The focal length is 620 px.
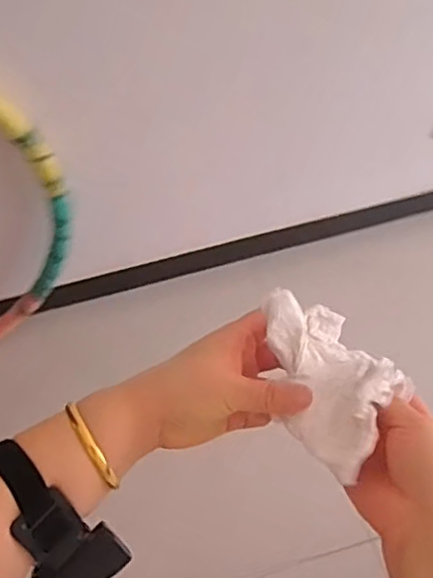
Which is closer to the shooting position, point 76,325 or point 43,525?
point 43,525

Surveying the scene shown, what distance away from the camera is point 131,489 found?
163.1cm

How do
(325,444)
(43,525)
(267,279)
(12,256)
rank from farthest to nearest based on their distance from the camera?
(267,279), (12,256), (325,444), (43,525)

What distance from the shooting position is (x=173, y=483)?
1.628 m

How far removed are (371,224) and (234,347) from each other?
138.0 centimetres

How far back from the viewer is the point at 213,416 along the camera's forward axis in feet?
1.306

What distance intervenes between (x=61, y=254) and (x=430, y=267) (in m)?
1.106

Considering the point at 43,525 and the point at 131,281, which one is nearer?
the point at 43,525

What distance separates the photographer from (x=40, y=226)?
147.0 centimetres

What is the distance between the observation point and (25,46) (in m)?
1.374

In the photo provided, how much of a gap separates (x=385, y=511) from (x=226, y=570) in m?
1.276

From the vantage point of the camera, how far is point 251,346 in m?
0.441

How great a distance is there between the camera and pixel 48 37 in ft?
4.569

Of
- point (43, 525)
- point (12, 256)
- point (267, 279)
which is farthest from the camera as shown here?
point (267, 279)

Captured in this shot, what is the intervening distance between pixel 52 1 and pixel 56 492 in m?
1.271

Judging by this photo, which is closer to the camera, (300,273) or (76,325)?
(76,325)

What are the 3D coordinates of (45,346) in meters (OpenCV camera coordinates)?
(-0.435, 0.148, 1.552)

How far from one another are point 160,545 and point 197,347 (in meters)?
1.360

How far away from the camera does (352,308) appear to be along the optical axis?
1.828m

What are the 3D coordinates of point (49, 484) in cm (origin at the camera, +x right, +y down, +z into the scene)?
(-10.0, 11.7, 36.2)

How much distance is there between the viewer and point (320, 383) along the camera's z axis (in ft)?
1.358

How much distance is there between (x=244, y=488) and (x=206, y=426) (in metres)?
1.239

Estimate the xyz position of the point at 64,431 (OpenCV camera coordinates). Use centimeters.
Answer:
(-9.5, 8.9, 38.0)
